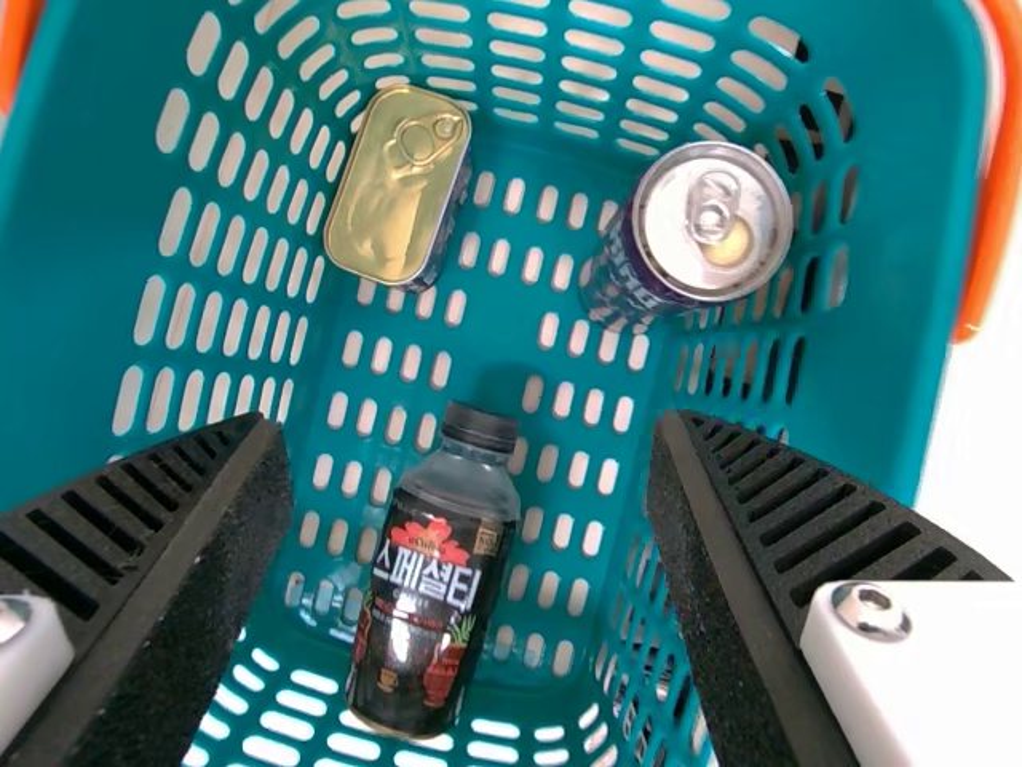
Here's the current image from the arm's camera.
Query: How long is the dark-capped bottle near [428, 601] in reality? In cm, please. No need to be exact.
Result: 16 cm
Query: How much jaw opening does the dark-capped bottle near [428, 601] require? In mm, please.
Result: 64 mm
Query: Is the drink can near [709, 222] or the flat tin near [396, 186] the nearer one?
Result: the drink can
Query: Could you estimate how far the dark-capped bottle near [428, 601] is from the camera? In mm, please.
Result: 296 mm
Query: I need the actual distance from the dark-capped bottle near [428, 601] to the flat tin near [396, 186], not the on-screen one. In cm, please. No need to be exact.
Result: 21 cm
